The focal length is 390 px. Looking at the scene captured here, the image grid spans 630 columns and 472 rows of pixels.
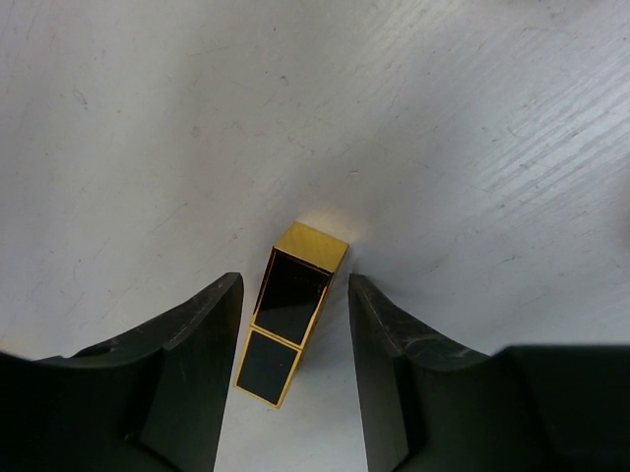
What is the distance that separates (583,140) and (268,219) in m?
0.104

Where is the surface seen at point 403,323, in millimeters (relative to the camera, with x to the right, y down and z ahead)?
(23, 20, 95)

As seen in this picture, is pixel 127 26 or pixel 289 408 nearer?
pixel 127 26

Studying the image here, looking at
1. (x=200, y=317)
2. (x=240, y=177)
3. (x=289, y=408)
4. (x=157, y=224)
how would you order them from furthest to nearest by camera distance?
(x=289, y=408)
(x=157, y=224)
(x=240, y=177)
(x=200, y=317)

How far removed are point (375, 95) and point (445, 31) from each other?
0.025m

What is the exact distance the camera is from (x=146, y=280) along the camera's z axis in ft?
0.611

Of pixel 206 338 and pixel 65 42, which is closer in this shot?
pixel 206 338

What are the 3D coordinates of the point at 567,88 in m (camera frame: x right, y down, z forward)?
(0.071, -0.041, 0.104)

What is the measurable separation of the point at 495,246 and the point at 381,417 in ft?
0.242

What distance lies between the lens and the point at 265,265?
160 mm

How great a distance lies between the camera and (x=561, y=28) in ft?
0.325

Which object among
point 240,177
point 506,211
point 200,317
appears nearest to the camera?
point 200,317

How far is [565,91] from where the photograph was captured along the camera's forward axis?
10.4cm

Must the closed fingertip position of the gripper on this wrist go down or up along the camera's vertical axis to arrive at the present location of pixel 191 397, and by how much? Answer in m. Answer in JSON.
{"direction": "down", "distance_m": 0.020}

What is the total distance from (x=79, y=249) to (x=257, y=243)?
101mm

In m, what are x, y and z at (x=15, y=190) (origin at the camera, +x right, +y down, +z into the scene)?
(-0.145, -0.025, 0.190)

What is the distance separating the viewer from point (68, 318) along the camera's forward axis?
0.219 metres

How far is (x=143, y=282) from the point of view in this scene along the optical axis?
0.615 feet

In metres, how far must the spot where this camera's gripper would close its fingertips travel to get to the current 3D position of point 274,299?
0.014

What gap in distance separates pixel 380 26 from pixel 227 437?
0.212 metres

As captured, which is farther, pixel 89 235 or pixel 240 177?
pixel 89 235

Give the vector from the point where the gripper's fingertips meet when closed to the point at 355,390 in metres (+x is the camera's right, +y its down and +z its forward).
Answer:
(0.027, 0.051, 0.023)

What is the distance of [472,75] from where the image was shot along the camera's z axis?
11.0cm

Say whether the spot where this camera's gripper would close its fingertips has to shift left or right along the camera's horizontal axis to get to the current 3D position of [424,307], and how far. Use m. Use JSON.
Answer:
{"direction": "right", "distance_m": 0.049}

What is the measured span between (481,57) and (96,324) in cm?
22.0

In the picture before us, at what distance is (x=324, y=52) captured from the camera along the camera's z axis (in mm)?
120

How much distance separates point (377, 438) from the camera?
0.087 metres
